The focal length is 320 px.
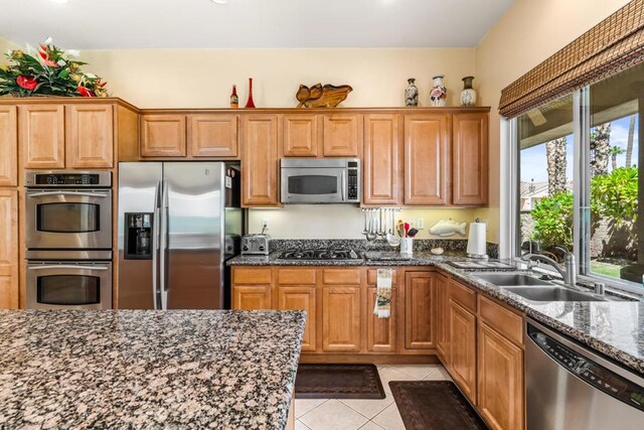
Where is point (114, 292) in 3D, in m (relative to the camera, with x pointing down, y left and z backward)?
(0.64, 1.72, -2.66)

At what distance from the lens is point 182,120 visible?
3.04m

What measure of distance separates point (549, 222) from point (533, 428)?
58.9 inches

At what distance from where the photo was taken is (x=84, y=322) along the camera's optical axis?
1181 mm

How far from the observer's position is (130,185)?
2.66 m

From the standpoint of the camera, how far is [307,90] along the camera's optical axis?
3117mm

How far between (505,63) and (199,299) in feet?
10.7

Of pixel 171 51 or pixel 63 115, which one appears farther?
pixel 171 51

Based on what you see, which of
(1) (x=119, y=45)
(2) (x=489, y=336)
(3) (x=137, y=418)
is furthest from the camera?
(1) (x=119, y=45)

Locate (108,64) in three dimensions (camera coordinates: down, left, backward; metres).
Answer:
(-1.57, 2.24, -3.37)

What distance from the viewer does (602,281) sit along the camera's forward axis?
186 centimetres

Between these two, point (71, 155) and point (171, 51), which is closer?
point (71, 155)

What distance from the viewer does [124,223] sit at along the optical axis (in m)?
2.64

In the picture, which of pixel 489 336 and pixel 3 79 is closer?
pixel 489 336

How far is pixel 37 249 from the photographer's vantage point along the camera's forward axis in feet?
8.85

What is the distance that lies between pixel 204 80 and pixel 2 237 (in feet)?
7.46

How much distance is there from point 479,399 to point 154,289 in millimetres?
2469

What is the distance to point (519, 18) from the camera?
99.3 inches

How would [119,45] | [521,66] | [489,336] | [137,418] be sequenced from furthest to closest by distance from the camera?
1. [119,45]
2. [521,66]
3. [489,336]
4. [137,418]

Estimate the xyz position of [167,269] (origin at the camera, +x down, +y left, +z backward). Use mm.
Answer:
(442, 1255, -2609)

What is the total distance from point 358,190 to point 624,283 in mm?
1891

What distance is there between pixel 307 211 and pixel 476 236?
1627 millimetres

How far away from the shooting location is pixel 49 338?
1030 millimetres
